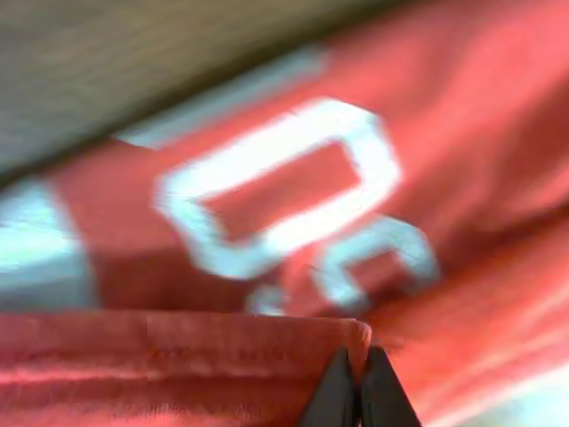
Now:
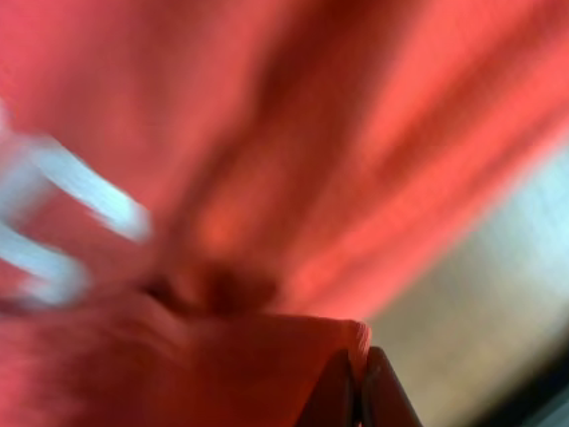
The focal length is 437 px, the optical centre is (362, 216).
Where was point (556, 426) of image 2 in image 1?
out of view
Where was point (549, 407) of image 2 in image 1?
out of view
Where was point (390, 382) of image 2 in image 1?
on the gripper
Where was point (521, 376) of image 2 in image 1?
out of view
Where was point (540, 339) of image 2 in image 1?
out of view
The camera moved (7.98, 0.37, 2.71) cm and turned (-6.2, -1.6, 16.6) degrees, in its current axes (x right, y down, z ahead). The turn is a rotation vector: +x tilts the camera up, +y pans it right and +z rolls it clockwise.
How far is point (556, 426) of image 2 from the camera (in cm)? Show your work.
Same point in image 1: out of view, so can't triangulate
Depth by eye ≈ 25.0 cm
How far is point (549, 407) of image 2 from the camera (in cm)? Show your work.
Same point in image 1: out of view, so can't triangulate
Depth by eye ≈ 24.8 cm
